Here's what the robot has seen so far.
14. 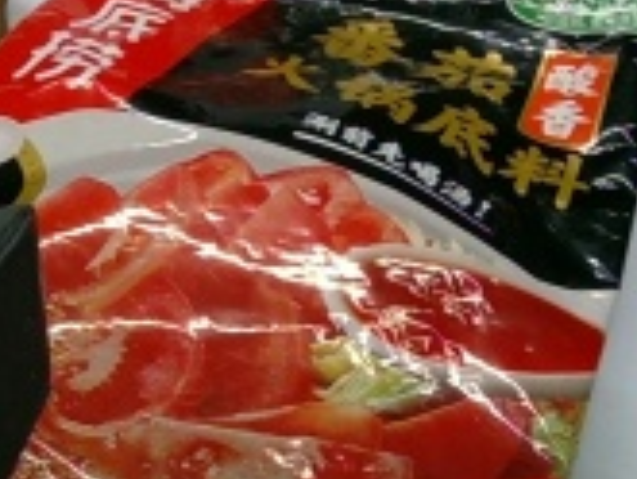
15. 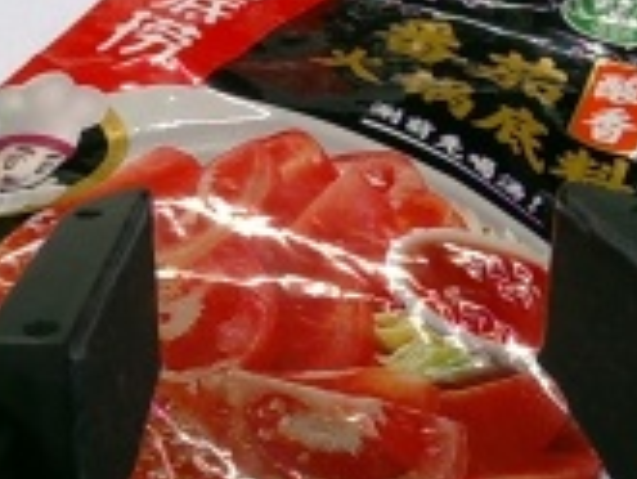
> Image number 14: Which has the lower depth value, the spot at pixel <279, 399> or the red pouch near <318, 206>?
spot at pixel <279, 399>
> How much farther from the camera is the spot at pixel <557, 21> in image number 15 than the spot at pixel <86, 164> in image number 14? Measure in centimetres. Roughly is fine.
7
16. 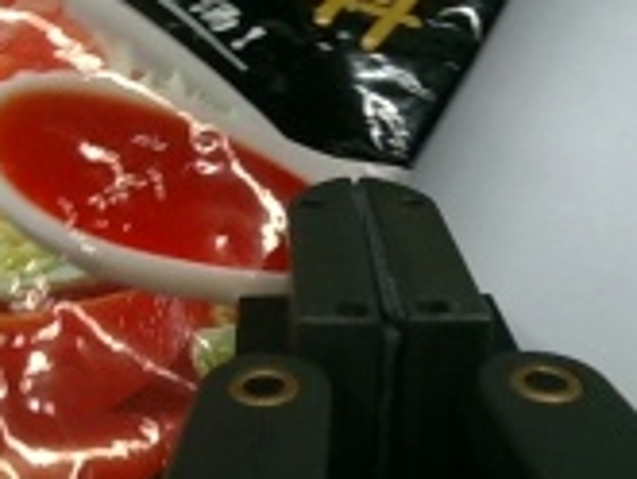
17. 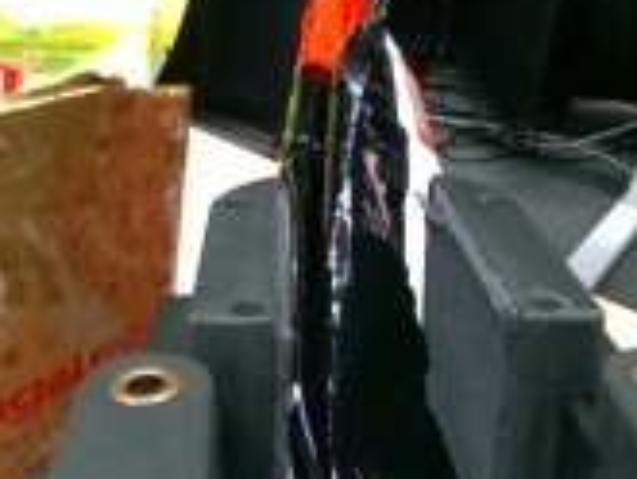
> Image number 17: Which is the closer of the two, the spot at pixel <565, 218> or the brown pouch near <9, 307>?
brown pouch near <9, 307>
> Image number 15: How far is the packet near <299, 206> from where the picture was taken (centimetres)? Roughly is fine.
15
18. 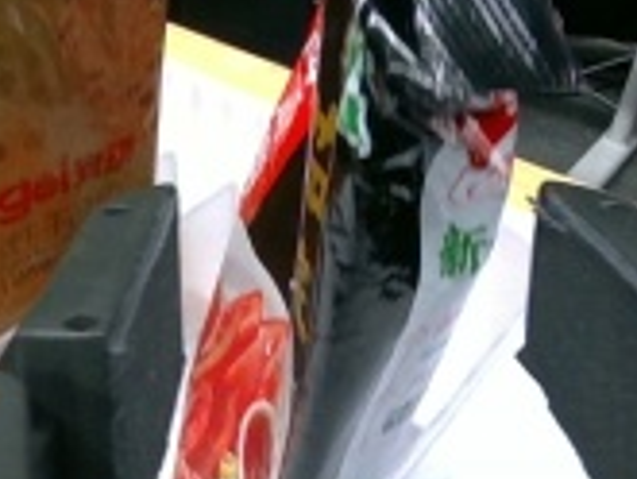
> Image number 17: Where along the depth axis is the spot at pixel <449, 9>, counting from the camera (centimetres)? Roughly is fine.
201
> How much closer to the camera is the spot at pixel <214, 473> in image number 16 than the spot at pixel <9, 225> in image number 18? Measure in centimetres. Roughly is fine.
15
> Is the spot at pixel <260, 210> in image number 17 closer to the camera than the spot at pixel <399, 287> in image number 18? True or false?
True.
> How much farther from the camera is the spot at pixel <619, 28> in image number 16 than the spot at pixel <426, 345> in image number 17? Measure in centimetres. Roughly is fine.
6
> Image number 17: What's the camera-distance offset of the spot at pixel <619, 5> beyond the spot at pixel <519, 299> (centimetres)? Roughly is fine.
185
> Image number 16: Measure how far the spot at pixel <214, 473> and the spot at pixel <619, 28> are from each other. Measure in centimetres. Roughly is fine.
13
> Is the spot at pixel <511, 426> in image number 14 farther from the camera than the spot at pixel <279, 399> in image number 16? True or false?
True.
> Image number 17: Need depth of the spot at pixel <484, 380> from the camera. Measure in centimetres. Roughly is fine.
8
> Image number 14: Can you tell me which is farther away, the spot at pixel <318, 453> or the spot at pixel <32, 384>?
spot at pixel <318, 453>
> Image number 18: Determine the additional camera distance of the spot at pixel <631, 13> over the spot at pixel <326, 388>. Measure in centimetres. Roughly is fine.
186
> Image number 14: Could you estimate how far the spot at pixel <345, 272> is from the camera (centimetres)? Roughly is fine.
14
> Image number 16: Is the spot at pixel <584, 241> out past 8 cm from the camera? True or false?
True.
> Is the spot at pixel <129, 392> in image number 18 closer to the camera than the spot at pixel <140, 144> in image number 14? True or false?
True.
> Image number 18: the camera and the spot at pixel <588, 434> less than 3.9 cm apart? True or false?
False.
